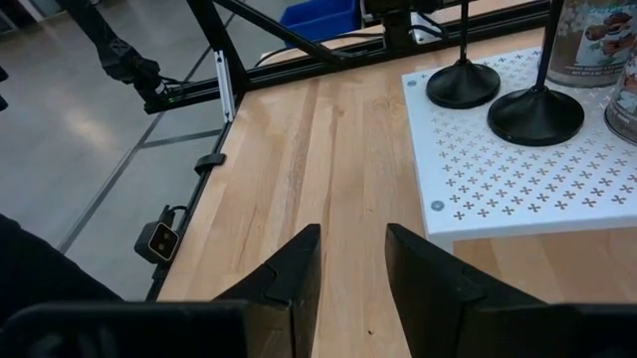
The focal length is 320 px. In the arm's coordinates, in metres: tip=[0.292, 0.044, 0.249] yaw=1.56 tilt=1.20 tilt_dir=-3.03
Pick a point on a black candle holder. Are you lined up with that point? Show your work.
Black candle holder: at (535, 114)
Going straight down, the gripper lands: below the image
Gap right in the image ≈ 0.138 m
Gap up in the image ≈ 0.157 m
Image right, in the arm's axes = (cos(yaw), sin(yaw)) = (cos(1.56), sin(1.56)) = (0.011, 1.000)
Image up, in the arm's axes = (-sin(yaw), cos(yaw)) = (-1.000, 0.011)
Move = gap right · image right + gap up · image up = 0.138 · (0.011, 1.000) + 0.157 · (-1.000, 0.011) = (-0.155, 0.140) m
Target = tip + move = (0.292, 0.044) + (-0.155, 0.140) = (0.137, 0.184) m
Distance to move = √((-0.155)² + 0.140²) = 0.209 m
Lined up (within 0.02 m)? 0.209 ≥ 0.02, so no
